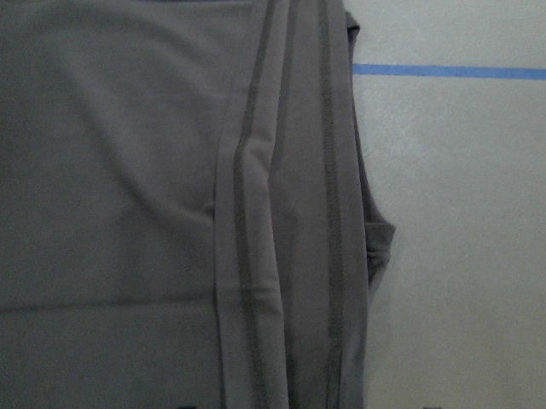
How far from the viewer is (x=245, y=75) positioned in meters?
0.30

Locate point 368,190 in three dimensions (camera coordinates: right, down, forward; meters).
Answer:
(0.061, -0.008, 0.255)

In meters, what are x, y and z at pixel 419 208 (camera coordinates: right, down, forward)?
(0.091, 0.003, 0.248)

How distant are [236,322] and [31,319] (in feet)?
0.39

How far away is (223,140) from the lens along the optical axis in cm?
27.3

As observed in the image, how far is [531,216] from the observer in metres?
0.24

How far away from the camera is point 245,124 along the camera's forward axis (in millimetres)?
278

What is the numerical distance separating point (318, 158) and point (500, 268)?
0.13 meters

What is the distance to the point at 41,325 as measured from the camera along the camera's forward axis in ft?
0.74

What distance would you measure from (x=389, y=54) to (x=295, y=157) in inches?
4.63

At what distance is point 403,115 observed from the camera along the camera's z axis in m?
0.28

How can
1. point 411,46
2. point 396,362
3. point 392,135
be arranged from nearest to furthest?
1. point 396,362
2. point 392,135
3. point 411,46

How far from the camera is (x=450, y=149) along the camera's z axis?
0.27 m

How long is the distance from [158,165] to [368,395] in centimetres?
19.0

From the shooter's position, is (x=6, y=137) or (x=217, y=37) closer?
(x=6, y=137)

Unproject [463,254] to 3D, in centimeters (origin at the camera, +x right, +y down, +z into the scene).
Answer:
(11.3, 3.0, 23.5)

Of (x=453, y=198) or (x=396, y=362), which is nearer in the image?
(x=396, y=362)

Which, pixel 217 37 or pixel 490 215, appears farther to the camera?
pixel 217 37

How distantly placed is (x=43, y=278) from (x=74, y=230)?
0.03 metres

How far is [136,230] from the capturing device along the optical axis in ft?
0.82

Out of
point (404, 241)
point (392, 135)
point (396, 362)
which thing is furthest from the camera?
point (392, 135)

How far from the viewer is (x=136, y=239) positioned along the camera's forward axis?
0.25 meters
